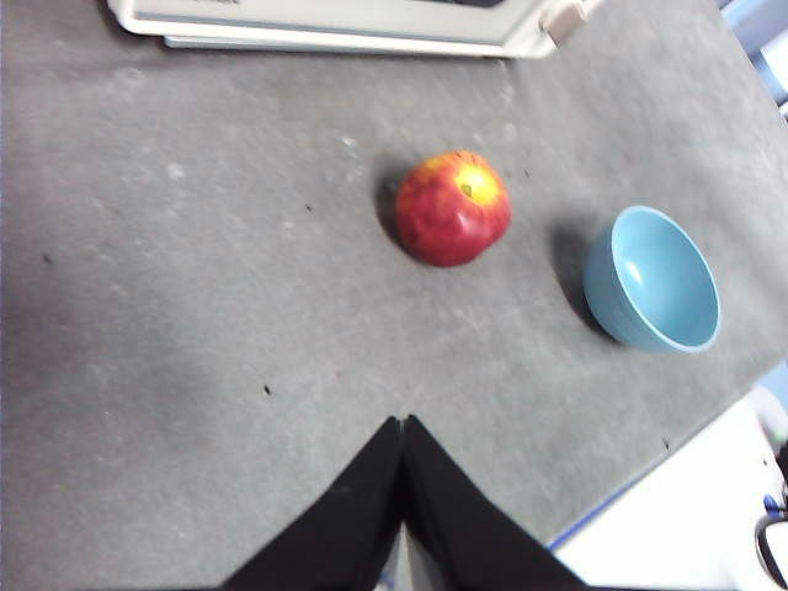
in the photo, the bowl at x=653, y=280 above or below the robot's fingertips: above
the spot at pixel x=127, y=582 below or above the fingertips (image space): below
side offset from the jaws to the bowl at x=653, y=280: right: 21.9 cm
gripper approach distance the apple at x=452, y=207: 24.9 cm
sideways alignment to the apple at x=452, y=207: right: 3.0 cm
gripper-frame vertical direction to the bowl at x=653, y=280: down
